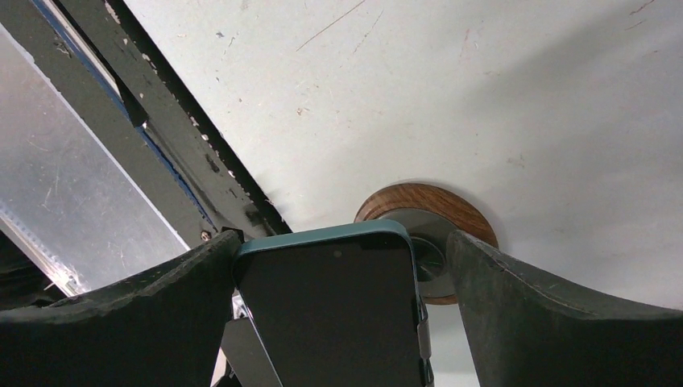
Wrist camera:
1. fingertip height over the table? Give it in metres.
0.073m.
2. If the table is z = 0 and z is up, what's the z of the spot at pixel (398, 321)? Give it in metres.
0.079m.
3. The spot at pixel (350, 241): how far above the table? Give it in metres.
0.081m.
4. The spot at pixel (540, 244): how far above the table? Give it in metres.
0.000m.
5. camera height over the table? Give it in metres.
0.178m.
